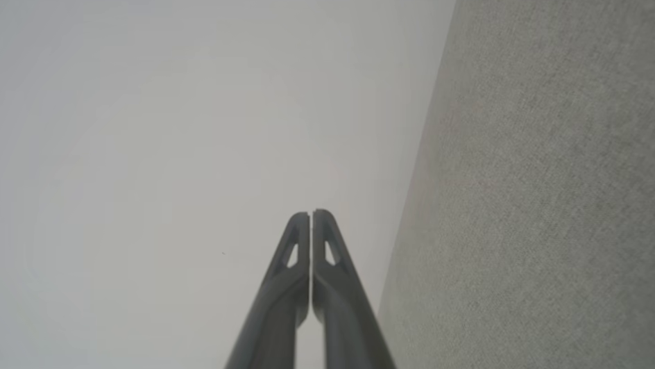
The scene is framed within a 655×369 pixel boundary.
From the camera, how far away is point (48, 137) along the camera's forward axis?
50.1cm

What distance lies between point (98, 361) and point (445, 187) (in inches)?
33.33

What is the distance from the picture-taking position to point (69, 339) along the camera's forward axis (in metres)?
0.705

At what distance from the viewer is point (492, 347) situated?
0.246 meters

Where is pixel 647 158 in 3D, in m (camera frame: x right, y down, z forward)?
(0.128, -0.010, 0.141)

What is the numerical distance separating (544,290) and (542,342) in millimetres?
29

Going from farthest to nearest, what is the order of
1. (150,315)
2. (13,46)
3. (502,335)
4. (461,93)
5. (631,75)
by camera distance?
1. (150,315)
2. (13,46)
3. (461,93)
4. (502,335)
5. (631,75)

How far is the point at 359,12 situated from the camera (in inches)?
18.76

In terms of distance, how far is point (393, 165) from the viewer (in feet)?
1.963

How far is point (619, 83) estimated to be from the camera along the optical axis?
15.2 centimetres

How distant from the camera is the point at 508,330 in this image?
229 millimetres

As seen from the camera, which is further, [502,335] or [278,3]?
[278,3]

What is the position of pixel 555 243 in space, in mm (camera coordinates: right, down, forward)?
(121, 31, 189)

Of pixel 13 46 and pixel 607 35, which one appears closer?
pixel 607 35

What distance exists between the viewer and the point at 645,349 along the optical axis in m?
0.143

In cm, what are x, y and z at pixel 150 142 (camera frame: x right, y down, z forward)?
(-28.4, -6.7, 52.8)

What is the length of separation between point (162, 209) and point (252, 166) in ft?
0.604

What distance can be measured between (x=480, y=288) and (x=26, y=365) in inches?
37.88

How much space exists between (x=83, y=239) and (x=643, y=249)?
2.404 ft

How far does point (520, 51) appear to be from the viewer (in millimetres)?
222

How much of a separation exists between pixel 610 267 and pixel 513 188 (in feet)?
0.248

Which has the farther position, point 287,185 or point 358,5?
point 287,185

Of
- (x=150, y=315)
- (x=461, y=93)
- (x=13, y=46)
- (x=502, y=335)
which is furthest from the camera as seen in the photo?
(x=150, y=315)
